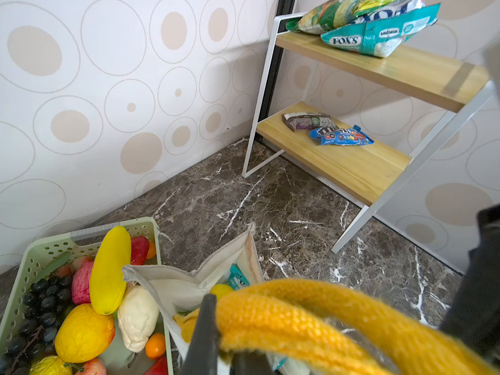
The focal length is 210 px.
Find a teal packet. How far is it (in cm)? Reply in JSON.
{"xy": [374, 38], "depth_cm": 30.0}
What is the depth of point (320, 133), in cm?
47.0
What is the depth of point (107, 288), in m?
0.31
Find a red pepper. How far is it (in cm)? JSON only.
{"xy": [141, 245], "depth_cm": 39.6}
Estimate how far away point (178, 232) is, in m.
0.49
